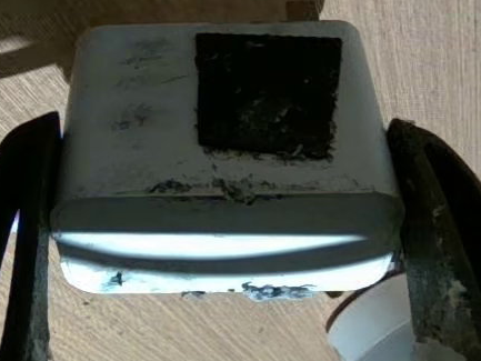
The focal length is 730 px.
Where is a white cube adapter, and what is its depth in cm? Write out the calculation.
Location: (228, 188)
Edges: (61, 164), (389, 157)
Span in the image = sqrt((389 - 61)^2 + (164 - 157)^2) = 328 px
Real span ≈ 5.4 cm
Distance = focal length * real span / span in the image = 730 * 5.4 / 328 = 12.0 cm
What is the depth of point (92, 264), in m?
0.12
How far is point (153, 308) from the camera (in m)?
0.24
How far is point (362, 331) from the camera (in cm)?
28.9
